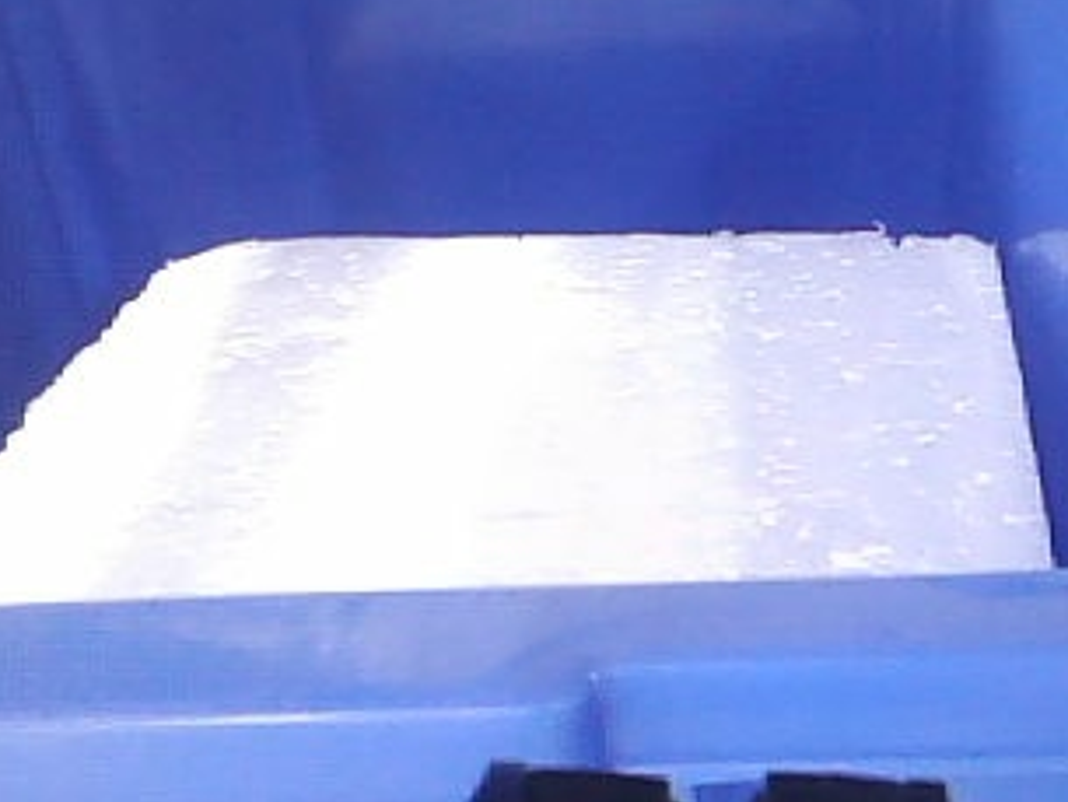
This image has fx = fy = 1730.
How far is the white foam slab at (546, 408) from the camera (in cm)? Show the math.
Actual size ≈ 24.2 cm
Edge pixels: (24, 425), (1021, 393)
Size in the image = √((1021 − 24)² + (425 − 393)²) = 998 px
Depth = focal length × actual size / size in the image = 1730 × 24.2 / 998 = 41.9 cm
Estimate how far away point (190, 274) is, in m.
0.517
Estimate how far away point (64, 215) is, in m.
0.563
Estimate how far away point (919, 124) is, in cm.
58.9
